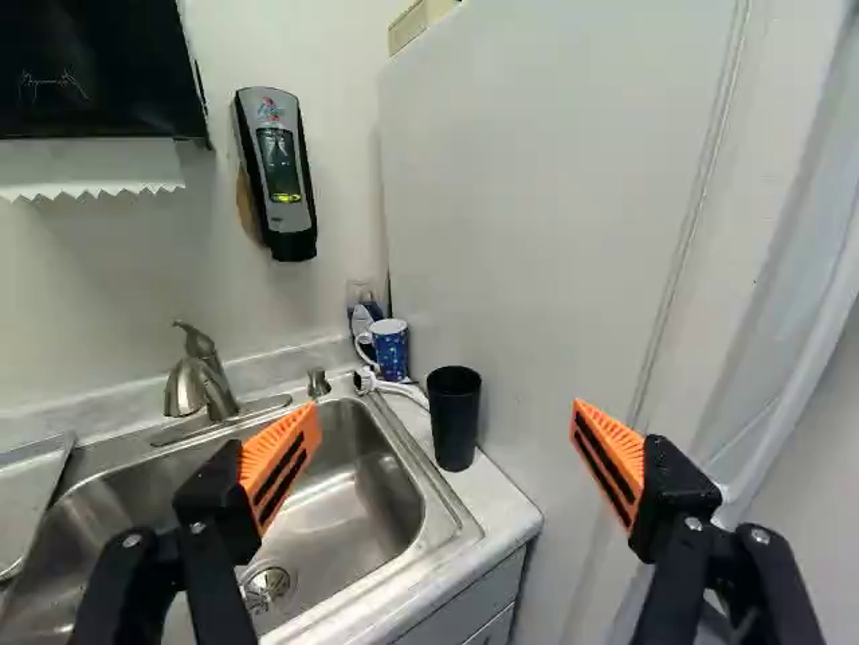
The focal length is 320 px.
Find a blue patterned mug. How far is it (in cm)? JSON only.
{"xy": [389, 350], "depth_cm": 74.3}
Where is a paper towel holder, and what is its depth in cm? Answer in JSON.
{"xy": [95, 66], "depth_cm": 33.9}
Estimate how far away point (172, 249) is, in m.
0.606
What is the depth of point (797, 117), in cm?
18.3
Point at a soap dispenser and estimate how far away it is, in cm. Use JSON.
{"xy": [278, 175], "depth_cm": 57.5}
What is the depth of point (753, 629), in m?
0.082
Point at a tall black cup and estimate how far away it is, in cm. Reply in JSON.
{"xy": [455, 417], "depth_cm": 48.8}
